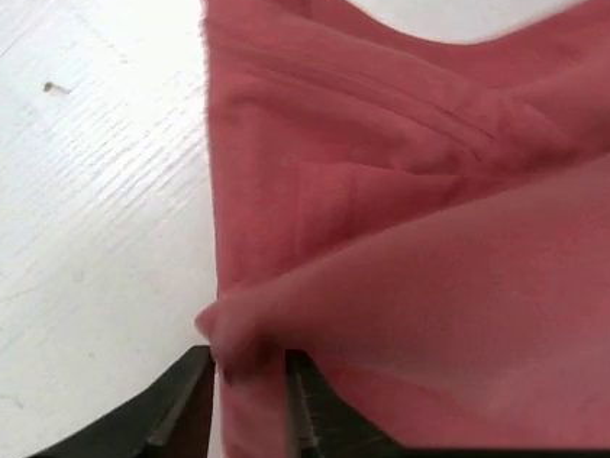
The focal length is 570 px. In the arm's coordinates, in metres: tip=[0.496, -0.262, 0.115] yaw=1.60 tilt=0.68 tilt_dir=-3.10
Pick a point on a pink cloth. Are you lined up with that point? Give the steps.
Pink cloth: pixel (491, 229)
Where the gripper would land if lowered straight down: (250, 338)
Offset right in the picture ~ 0.076 m
Offset up in the picture ~ 0.031 m
Picture right, in the arm's axes = (cos(yaw), sin(yaw)) = (cos(1.60), sin(1.60)) = (-0.029, 1.000)
Picture up, in the arm's axes = (-sin(yaw), cos(yaw)) = (-1.000, -0.029)
Move = offset right * picture right + offset up * picture up = 0.076 * (-0.029, 1.000) + 0.031 * (-1.000, -0.029) = (-0.033, 0.075) m
Target = tip + move = (0.496, -0.262) + (-0.033, 0.075) = (0.463, -0.187) m
Length of the move = sqrt((-0.033)**2 + 0.075**2) = 0.082 m
Lined up (within 0.02 m)? 0.082 >= 0.02, so no
